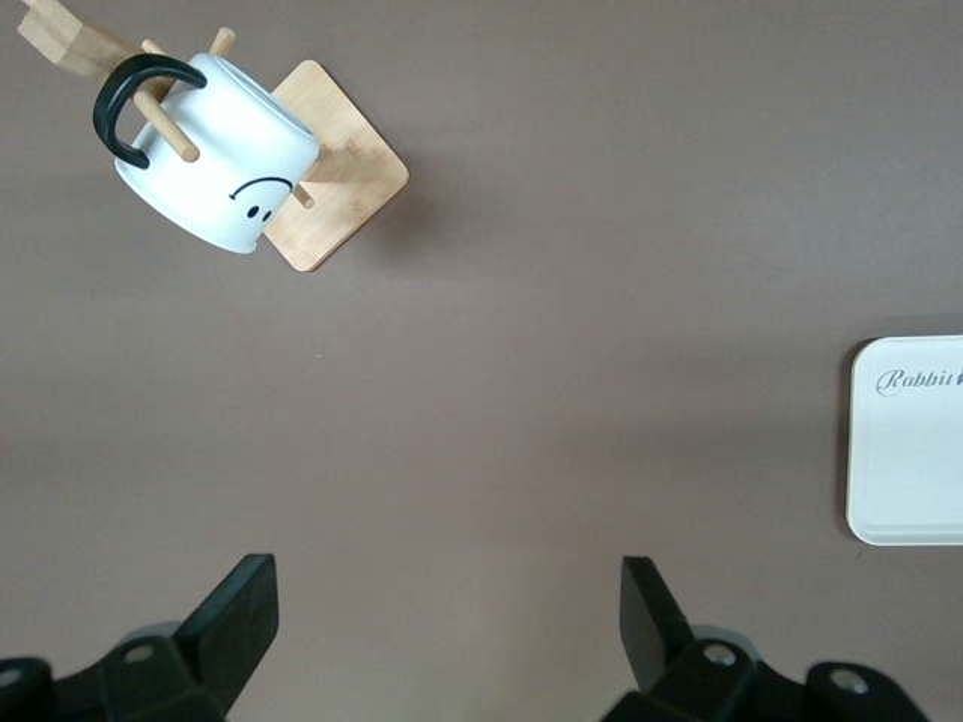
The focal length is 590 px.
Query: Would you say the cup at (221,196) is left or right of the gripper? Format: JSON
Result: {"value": "left"}
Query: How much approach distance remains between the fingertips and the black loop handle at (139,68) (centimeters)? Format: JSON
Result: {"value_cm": 16}
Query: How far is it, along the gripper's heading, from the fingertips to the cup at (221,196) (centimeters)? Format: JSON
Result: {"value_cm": 20}
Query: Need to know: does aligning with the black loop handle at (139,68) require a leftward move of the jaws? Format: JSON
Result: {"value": true}
